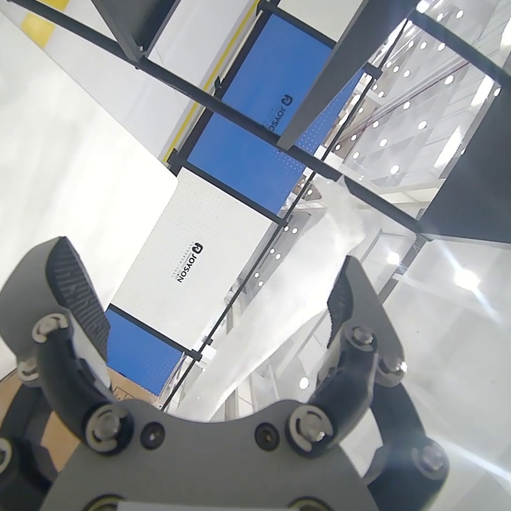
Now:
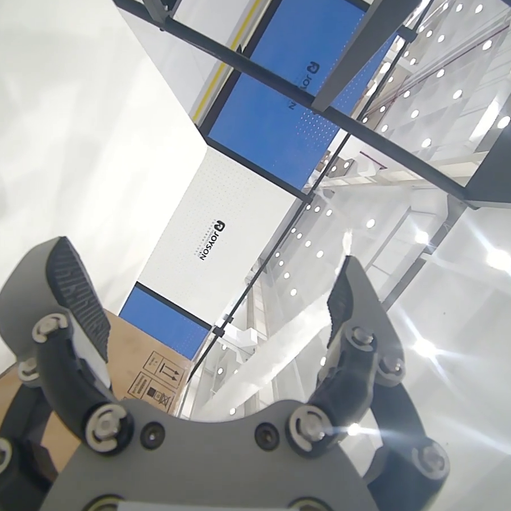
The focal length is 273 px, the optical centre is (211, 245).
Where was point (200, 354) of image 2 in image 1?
[178, 377]
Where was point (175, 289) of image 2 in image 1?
[153, 311]
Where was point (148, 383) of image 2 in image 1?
hidden
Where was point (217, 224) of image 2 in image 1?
[195, 246]
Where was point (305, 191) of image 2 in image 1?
[281, 214]
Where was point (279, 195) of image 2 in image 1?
[256, 217]
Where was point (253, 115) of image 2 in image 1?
[230, 142]
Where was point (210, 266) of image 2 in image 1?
[188, 288]
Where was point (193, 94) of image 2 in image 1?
[173, 121]
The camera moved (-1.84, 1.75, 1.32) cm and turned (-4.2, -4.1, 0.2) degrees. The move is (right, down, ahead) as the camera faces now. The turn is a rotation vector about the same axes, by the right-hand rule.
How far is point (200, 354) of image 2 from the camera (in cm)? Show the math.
In image 1: (178, 377)
Lens distortion: small
Corrected for the turn = (178, 377) rotated by (4.2, 4.1, -0.2) degrees = (199, 352)
Parallax in y = 352 - 354 = -2 px, too small to triangulate
Depth ~ 277.3 cm
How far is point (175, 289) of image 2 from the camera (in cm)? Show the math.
In image 1: (153, 311)
Lens distortion: small
Corrected for the turn = (153, 311) rotated by (4.2, 4.1, -0.2) degrees = (174, 290)
Parallax in x = 174 - 175 = -1 px, too small to triangulate
Depth ~ 264.9 cm
